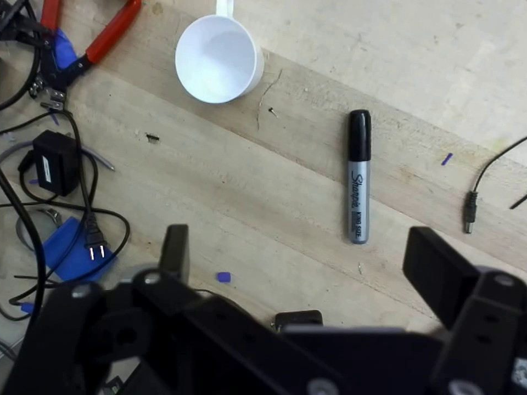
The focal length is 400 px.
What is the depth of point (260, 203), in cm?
45.4
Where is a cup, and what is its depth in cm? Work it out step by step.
Location: (217, 60)
Edges: (195, 21), (238, 97)
Span in the image = sqrt((238 - 195)**2 + (97 - 21)**2) = 87 px
Actual span ~ 7.4 cm
Depth = focal length * actual span / span in the image = 400 * 7.4 / 87 = 34.0 cm
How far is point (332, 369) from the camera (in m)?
0.082
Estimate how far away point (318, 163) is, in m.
0.428
